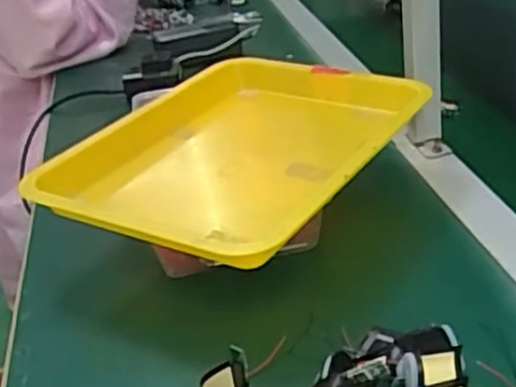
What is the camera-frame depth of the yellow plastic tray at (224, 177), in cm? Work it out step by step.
Opposite edges: (20, 192), (429, 88)
True size across the view ≈ 39.3 cm
Size in pixels = √((429 − 20)² + (192 − 88)²) = 422 px
Focal length ≈ 720 px
Depth = focal length × true size / size in pixels = 720 × 39.3 / 422 = 67.1 cm
